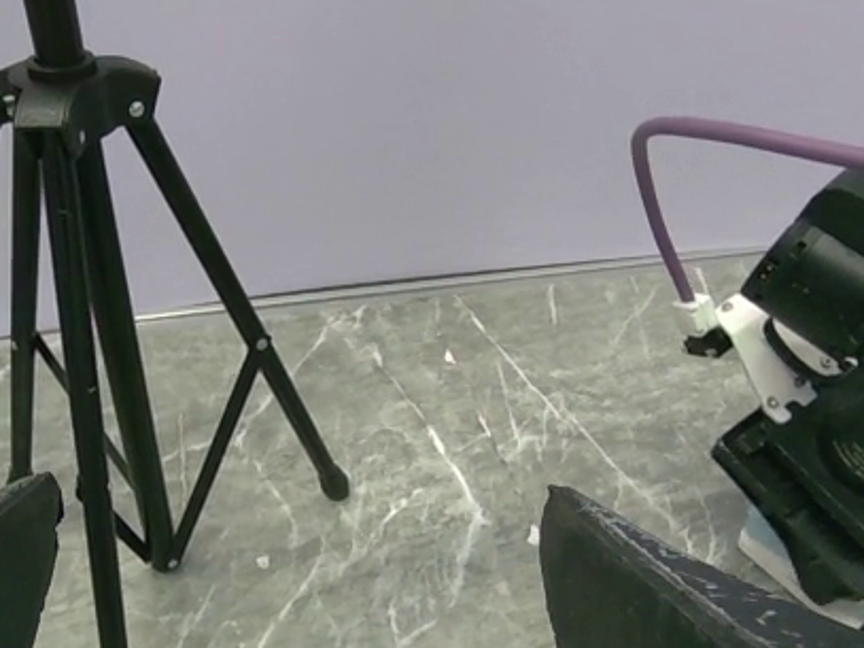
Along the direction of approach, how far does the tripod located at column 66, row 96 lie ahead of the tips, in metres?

Around 0.201 m.

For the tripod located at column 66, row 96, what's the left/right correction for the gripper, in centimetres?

Left: 9.5 cm.

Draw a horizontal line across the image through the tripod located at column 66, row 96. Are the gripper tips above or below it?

Below.

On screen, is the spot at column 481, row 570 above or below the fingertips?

Below.

